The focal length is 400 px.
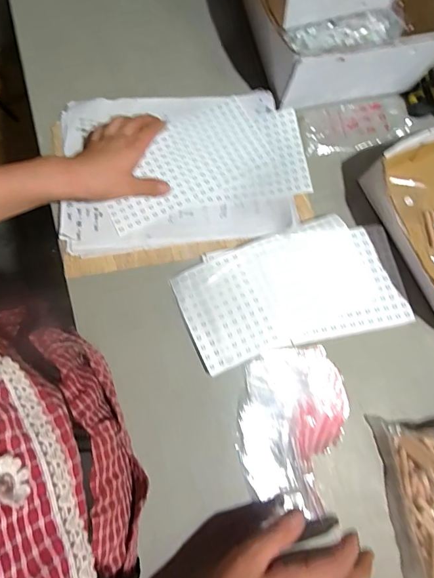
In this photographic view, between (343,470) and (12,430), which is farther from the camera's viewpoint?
(343,470)

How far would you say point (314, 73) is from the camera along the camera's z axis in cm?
47.0

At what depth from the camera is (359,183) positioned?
0.532m

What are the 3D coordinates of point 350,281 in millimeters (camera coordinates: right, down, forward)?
(163, -16, 508)

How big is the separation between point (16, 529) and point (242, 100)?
0.517 meters

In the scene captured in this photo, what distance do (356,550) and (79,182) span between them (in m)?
0.453

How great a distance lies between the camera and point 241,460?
0.461 meters

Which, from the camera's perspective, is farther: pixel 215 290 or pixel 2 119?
pixel 2 119

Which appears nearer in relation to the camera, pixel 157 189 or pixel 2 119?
pixel 157 189

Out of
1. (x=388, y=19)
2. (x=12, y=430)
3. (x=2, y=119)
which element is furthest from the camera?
(x=2, y=119)

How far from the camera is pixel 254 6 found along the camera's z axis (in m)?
0.467

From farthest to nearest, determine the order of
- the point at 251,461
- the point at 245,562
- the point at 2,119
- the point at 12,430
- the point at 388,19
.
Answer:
the point at 2,119 → the point at 388,19 → the point at 251,461 → the point at 245,562 → the point at 12,430

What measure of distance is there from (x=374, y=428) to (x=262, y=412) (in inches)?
5.12

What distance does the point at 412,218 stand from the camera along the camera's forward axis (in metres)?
0.540

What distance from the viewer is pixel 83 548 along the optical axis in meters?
0.250

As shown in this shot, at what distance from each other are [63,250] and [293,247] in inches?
11.24

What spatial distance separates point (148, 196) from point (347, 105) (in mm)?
313

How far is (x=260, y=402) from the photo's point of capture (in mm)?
469

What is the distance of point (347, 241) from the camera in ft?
1.668

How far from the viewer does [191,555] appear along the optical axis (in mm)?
466

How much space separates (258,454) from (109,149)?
37.1cm

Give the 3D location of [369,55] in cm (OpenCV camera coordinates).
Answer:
(18.4, -28.5, 45.8)

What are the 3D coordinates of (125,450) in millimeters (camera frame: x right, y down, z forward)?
(-87, 144, 386)
